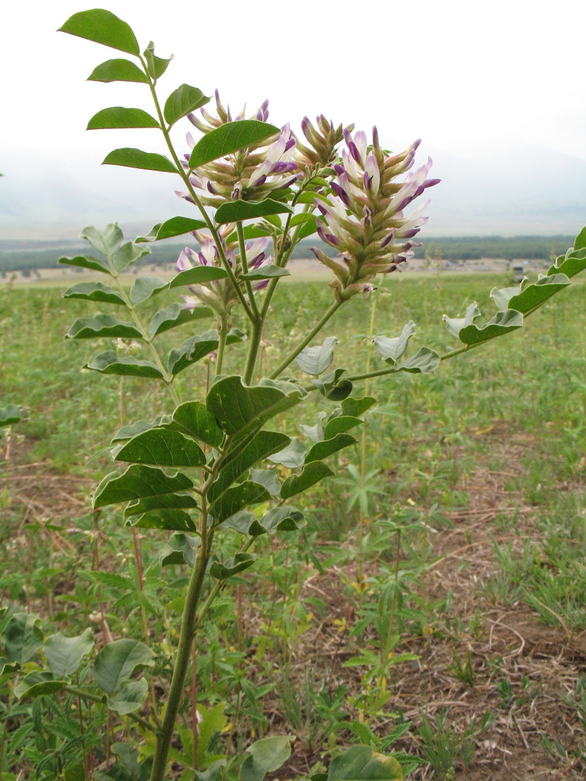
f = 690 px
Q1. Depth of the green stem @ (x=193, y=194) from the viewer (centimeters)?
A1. 25.2cm.

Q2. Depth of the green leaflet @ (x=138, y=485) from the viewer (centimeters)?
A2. 23.1cm.

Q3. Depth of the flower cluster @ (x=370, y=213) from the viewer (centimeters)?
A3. 26.1cm.

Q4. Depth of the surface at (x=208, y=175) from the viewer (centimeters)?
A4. 26.2cm.

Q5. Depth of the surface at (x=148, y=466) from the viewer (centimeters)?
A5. 22.9cm.

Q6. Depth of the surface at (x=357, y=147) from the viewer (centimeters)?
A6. 25.7cm.

